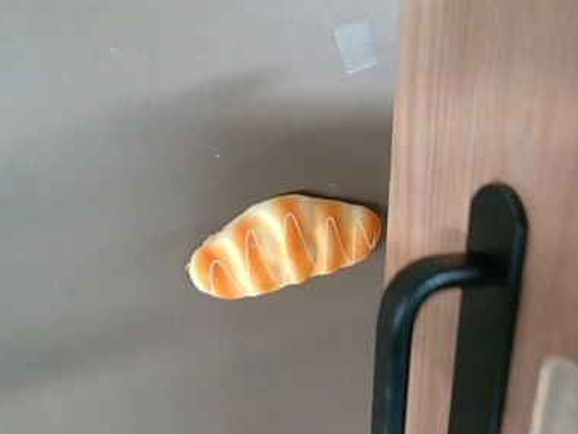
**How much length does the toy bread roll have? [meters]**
0.132

